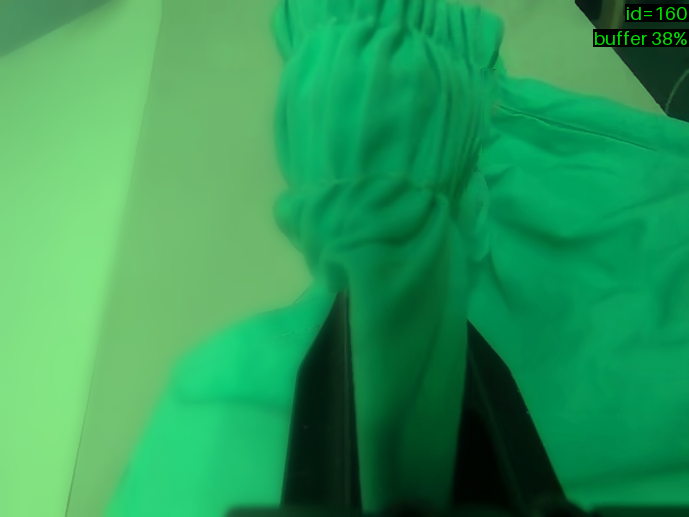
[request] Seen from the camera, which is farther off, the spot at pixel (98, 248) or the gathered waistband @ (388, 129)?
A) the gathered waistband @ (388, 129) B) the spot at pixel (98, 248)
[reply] B) the spot at pixel (98, 248)
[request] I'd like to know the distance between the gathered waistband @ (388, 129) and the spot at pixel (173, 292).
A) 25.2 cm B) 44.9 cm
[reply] A) 25.2 cm
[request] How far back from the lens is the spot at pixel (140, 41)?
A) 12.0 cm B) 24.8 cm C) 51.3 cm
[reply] C) 51.3 cm
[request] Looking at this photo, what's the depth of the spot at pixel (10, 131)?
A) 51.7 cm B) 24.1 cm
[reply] A) 51.7 cm
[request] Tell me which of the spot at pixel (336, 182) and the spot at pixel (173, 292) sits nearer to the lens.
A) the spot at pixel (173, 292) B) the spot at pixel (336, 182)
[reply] B) the spot at pixel (336, 182)
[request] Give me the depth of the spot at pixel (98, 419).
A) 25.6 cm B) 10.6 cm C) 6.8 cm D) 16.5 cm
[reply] A) 25.6 cm
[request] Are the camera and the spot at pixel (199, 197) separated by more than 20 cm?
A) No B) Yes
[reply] B) Yes
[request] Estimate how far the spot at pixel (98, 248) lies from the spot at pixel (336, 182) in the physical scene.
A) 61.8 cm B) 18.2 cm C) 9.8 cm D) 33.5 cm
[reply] D) 33.5 cm
